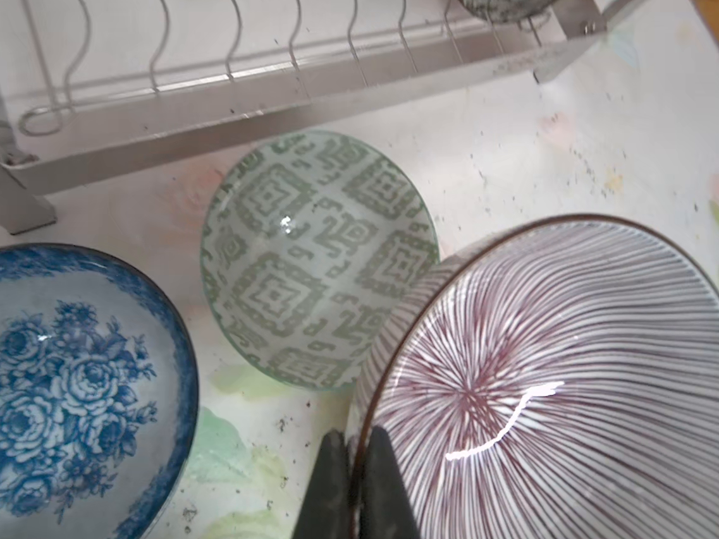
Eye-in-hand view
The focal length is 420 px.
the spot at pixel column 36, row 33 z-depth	8.9 in.
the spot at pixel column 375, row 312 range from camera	9.6 in.
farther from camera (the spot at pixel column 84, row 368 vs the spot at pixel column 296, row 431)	The spot at pixel column 296, row 431.
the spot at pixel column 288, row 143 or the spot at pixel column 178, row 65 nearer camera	The spot at pixel column 288, row 143.
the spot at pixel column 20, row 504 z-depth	7.3 in.
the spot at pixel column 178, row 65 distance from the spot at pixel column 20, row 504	8.6 in.
